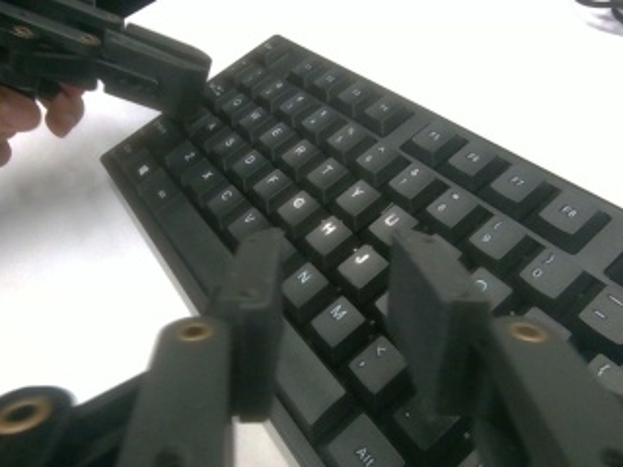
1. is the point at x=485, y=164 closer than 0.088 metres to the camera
No
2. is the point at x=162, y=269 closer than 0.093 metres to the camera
No
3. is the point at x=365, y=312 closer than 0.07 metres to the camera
No
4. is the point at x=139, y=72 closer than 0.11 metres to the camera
No
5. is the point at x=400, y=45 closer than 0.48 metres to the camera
Yes
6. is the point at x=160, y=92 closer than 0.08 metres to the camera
No
